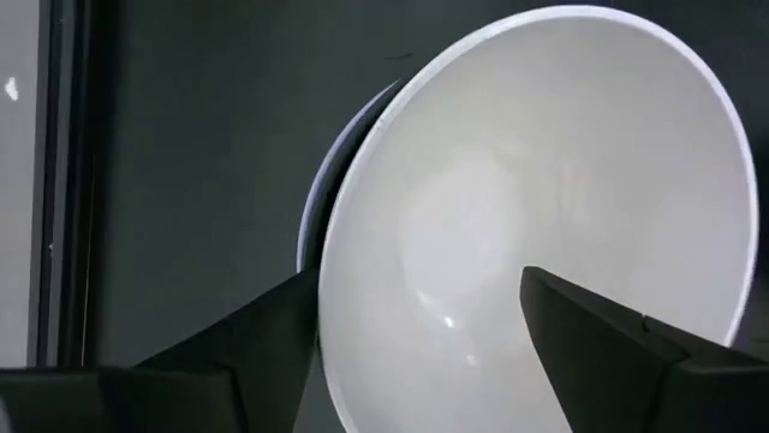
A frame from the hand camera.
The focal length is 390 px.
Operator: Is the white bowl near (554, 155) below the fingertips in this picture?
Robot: No
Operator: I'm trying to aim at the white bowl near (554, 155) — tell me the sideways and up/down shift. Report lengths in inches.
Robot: Right by 2.3 inches, up by 1.0 inches
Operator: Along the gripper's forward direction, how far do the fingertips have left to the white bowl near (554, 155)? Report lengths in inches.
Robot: ~2.4 inches
